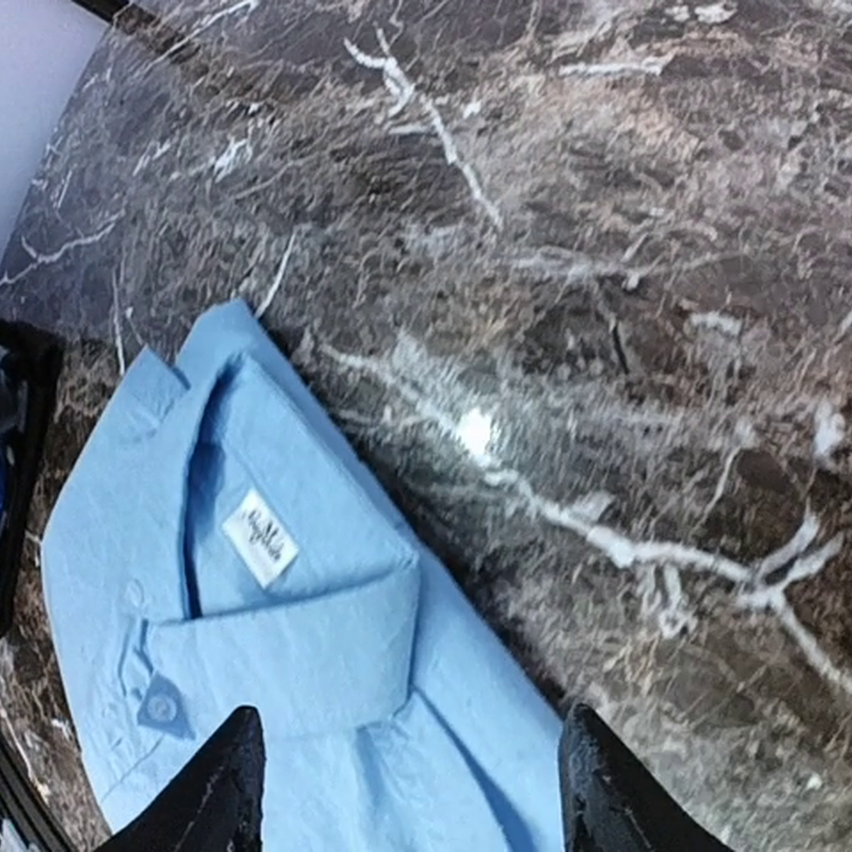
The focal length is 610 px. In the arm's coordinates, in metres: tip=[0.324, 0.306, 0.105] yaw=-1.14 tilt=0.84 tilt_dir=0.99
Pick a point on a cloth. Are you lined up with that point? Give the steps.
Cloth: at (231, 563)
Spot straight below the gripper: (571, 659)
Error right in the picture ≈ -0.117 m
Error up in the picture ≈ 0.031 m
Picture right, in the arm's axes = (cos(yaw), sin(yaw)) = (cos(-1.14), sin(-1.14)) = (0.418, -0.909)
Picture up, in the arm's axes = (-sin(yaw), cos(yaw)) = (0.909, 0.418)
Move = error right × picture right + error up × picture up = -0.117 × (0.418, -0.909) + 0.031 × (0.909, 0.418) = (-0.021, 0.119) m
Target = tip + move = (0.324, 0.306) + (-0.021, 0.119) = (0.303, 0.425) m
Length of the move = √((-0.021)² + 0.119²) = 0.121 m
Lined up (within 0.02 m)? 0.121 ≥ 0.02, so no
